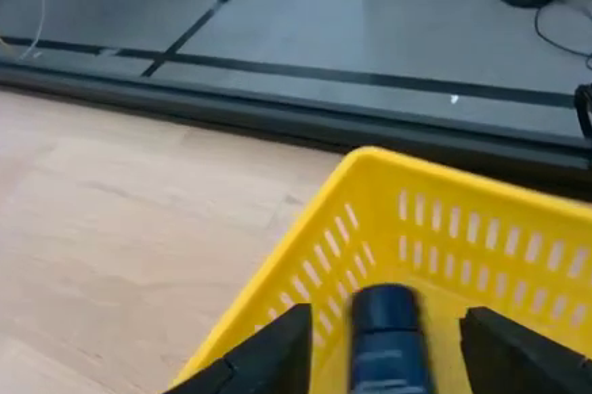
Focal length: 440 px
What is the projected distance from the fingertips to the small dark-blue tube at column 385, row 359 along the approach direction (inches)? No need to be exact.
Around 1 in.

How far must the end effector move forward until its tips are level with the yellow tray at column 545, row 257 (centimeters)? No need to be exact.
Around 4 cm.

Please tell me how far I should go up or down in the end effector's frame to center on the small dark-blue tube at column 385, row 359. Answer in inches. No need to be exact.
Down by 1 in.

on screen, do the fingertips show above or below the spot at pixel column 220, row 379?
Above.

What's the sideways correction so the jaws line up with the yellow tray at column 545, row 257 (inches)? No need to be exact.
Right by 2 in.

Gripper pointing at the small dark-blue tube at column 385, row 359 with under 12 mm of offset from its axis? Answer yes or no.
No.

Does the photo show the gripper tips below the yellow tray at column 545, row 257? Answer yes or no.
Yes.

